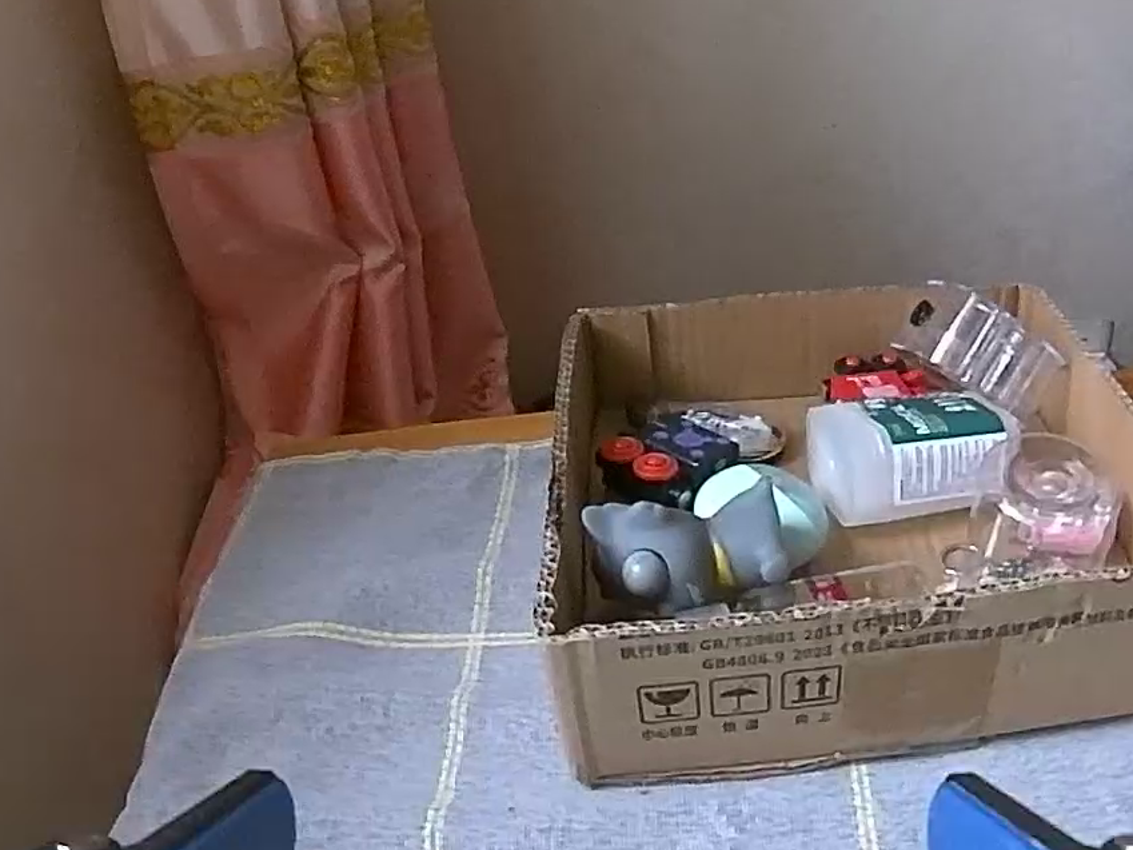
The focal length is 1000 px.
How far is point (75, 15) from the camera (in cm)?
56.7
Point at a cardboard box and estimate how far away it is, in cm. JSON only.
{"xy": [834, 683], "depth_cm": 32.7}
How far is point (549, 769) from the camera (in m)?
0.37
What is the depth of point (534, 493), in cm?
50.4
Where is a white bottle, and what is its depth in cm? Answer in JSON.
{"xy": [886, 461], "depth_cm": 40.0}
